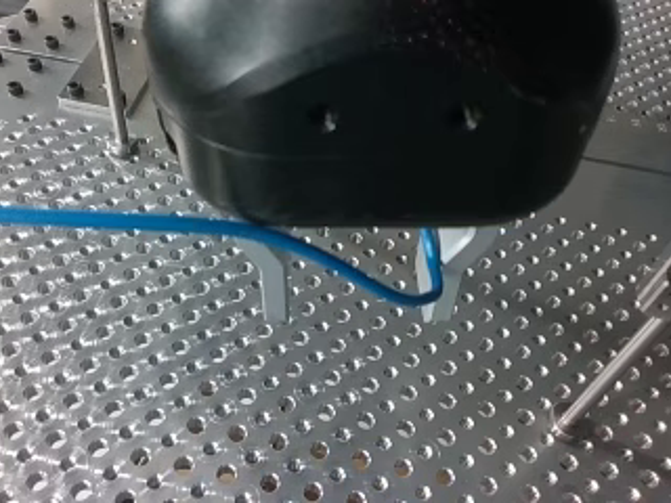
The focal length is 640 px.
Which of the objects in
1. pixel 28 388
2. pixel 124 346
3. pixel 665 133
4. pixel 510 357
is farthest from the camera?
pixel 665 133

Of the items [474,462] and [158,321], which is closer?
[474,462]

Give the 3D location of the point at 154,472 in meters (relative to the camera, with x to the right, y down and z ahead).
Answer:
(-0.082, 0.100, 0.283)

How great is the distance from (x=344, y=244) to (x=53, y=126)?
8.47 inches

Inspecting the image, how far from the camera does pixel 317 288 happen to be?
363 mm

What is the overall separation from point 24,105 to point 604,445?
0.413 meters

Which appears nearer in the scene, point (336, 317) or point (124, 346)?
point (124, 346)

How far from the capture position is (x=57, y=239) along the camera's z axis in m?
0.361

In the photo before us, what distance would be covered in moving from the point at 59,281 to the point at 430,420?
0.211 metres

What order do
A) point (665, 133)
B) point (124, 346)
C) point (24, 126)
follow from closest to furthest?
point (124, 346) → point (24, 126) → point (665, 133)

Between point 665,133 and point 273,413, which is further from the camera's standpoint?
point 665,133

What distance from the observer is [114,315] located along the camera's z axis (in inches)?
13.12

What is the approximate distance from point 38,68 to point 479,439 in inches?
15.36

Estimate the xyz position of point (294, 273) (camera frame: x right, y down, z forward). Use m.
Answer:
(-0.024, 0.013, 0.368)

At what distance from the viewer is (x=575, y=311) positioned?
14.84 inches

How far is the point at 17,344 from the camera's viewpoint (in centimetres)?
31.5

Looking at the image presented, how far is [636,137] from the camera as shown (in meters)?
0.495

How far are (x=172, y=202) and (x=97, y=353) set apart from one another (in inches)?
4.41

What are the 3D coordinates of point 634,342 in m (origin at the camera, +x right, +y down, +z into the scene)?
(0.122, 0.038, 0.268)

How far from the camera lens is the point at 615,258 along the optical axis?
41.0 cm

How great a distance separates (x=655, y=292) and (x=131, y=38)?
41.3 cm

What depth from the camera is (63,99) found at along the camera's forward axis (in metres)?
0.432

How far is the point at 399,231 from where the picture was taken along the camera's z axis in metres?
0.401
